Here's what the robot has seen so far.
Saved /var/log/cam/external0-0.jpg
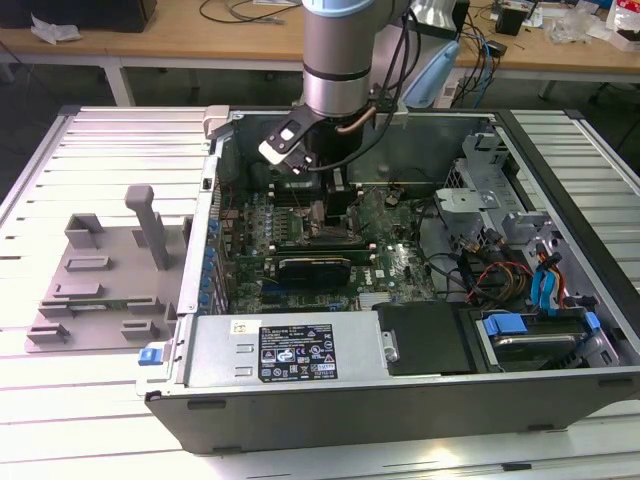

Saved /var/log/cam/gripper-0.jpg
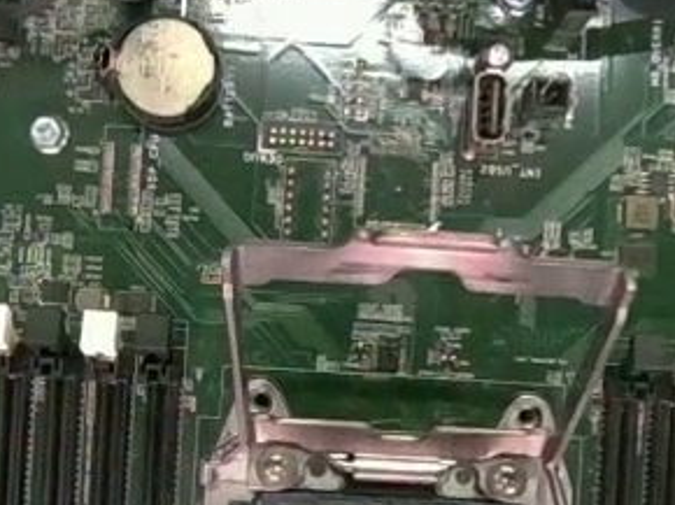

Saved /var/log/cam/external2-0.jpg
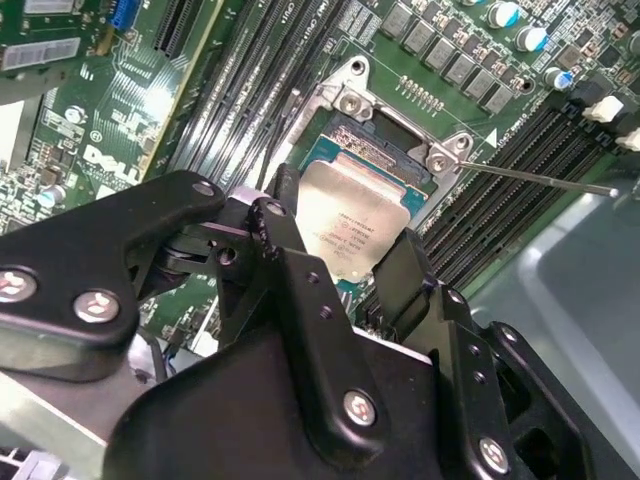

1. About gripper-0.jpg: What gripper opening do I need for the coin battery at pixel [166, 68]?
0.022 m
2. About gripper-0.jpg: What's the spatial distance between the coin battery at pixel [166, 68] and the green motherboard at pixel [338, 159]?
0.039 m
